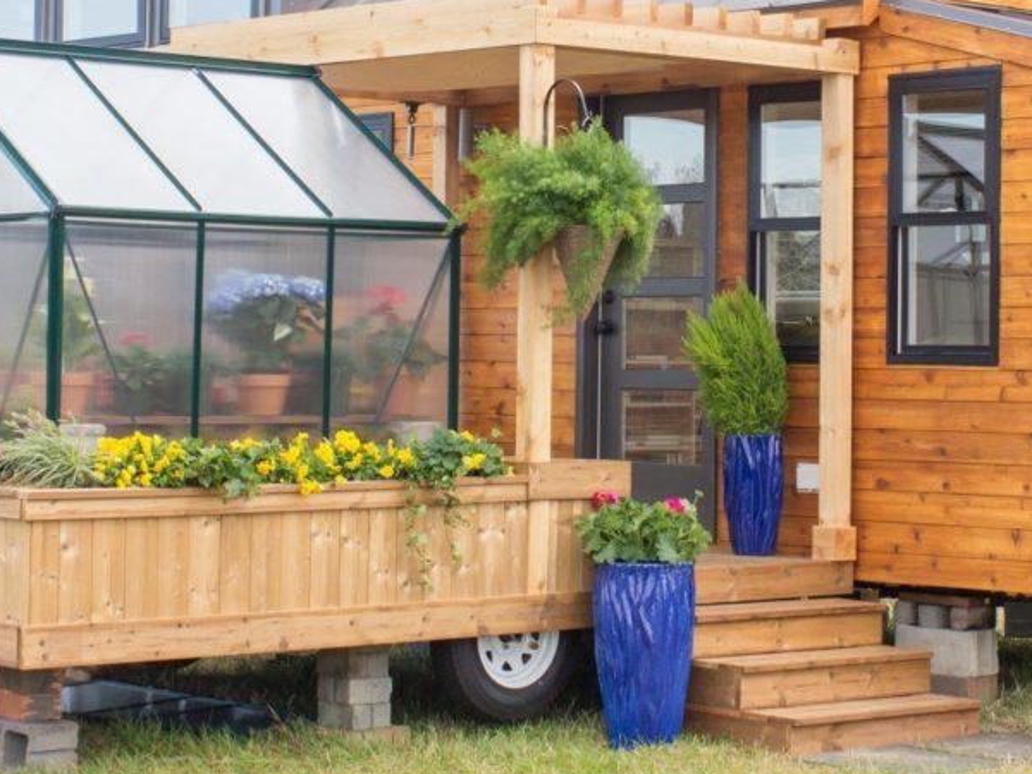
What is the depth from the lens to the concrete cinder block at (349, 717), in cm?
1044.5
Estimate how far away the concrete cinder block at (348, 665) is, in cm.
1047.7
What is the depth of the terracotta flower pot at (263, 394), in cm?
1075.0
